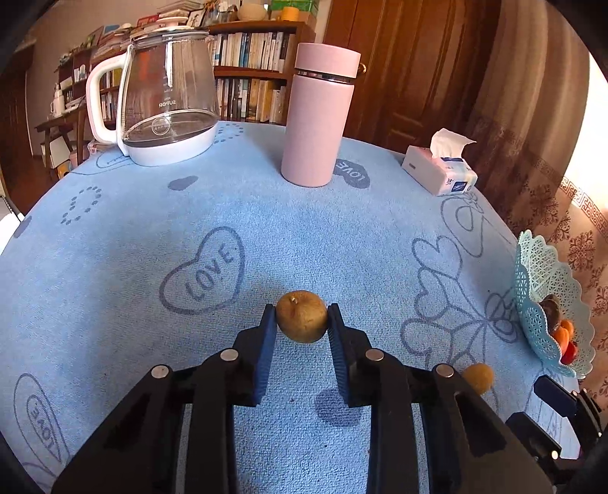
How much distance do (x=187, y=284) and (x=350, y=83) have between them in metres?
0.233

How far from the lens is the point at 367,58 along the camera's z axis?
810 mm

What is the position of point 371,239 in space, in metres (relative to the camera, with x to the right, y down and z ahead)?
(0.065, -0.011, 0.212)

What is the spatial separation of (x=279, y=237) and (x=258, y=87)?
1.025m

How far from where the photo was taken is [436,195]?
31.2cm

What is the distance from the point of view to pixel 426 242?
22.4 cm

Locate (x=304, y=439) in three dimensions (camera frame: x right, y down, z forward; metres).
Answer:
(0.002, 0.101, 0.095)

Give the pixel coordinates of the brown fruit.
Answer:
(301,315)

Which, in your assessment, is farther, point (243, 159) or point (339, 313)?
point (243, 159)

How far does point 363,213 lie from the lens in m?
0.239

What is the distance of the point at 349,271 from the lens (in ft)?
0.599

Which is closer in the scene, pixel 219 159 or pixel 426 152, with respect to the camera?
pixel 219 159

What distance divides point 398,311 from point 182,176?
25.5 centimetres

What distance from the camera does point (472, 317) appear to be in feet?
0.542

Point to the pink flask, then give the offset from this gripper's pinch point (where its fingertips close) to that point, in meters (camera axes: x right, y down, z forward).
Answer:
[319,118], offset (0.018, -0.166, 0.075)

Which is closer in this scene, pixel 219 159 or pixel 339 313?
pixel 339 313

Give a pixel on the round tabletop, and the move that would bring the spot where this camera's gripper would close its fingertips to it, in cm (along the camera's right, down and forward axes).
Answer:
(304, 236), offset (0.3, -4.7, 6.9)

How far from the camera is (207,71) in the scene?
0.226 m

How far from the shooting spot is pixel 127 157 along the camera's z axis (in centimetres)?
24.9

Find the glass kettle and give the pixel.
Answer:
[167,110]

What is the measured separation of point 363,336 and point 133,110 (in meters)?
0.344
